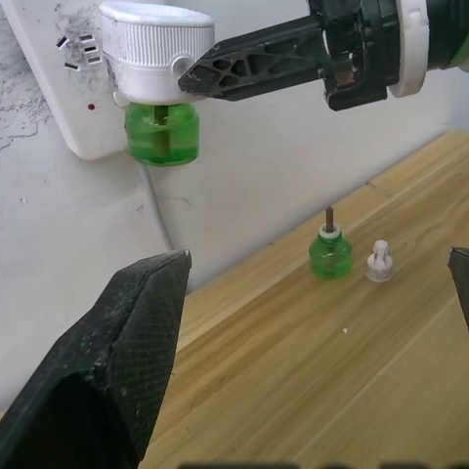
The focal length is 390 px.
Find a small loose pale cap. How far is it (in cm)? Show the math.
Location: (378, 265)
Edge pixels: (367, 258), (393, 263)
Size in pixels = sqrt((393 - 367)^2 + (263 - 258)^2) = 26 px
True size: about 2.6 cm
Distance = focal length * true size / size in pixels = 390 * 2.6 / 26 = 39.0 cm
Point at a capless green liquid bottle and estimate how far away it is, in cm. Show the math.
Location: (329, 254)
Edge pixels: (330, 207), (330, 278)
Size in pixels = 278 - 207 = 71 px
True size: about 7.2 cm
Distance = focal length * true size / size in pixels = 390 * 7.2 / 71 = 39.5 cm
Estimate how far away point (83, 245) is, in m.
0.34
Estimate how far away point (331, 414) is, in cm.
28.2
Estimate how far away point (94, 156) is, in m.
0.27
